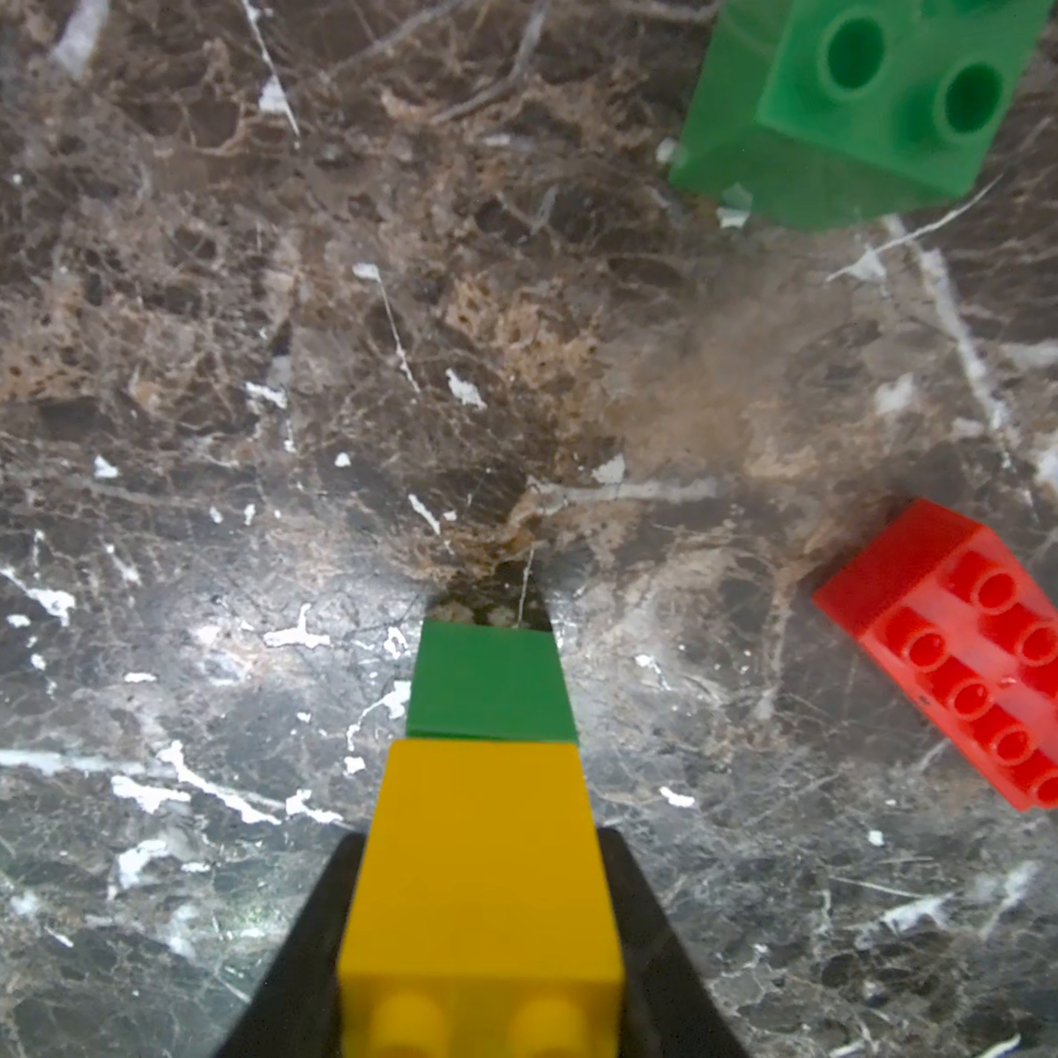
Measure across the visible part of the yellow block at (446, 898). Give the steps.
Physical size ≈ 3.1 cm
Opposite edges: (353, 898), (609, 898)
Size in the image = 609 - 353 = 256 px
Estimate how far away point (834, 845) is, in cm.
16.3
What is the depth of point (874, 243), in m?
0.117
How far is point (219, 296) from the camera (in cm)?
11.9
